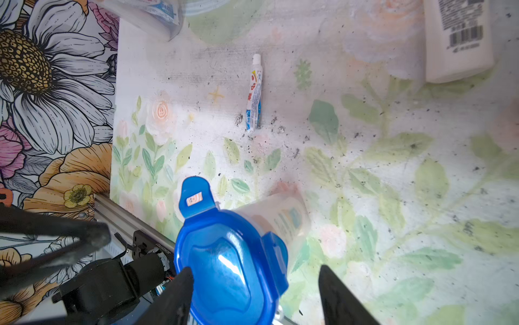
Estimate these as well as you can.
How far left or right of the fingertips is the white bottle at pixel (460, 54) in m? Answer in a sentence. The TCP must translate sideways to align with the white bottle at pixel (460, 54), by 0.169 m to the right.
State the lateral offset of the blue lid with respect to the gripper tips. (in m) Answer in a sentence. For the fingers to line up with the blue lid, the hand should shift 0.013 m to the left.
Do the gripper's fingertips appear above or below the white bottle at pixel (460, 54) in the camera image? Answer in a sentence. In the camera image, the gripper's fingertips are below the white bottle at pixel (460, 54).
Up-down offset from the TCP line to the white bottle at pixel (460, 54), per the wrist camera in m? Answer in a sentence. According to the wrist camera, the white bottle at pixel (460, 54) sits relative to the claw's center line at 0.100 m up.
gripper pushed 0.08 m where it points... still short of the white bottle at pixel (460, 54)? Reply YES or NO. YES
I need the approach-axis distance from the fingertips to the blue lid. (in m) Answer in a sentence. The approach depth from the fingertips to the blue lid is about 0.022 m.
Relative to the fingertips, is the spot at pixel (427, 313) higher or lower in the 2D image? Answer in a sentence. The spot at pixel (427, 313) is lower in the 2D image.
